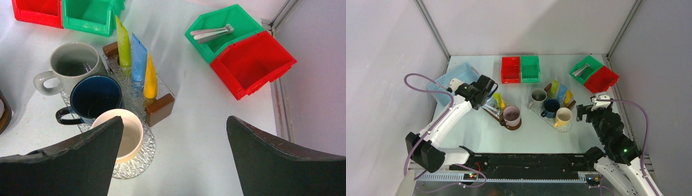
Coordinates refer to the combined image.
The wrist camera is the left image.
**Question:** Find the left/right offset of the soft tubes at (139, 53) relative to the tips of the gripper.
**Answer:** left 0.059m

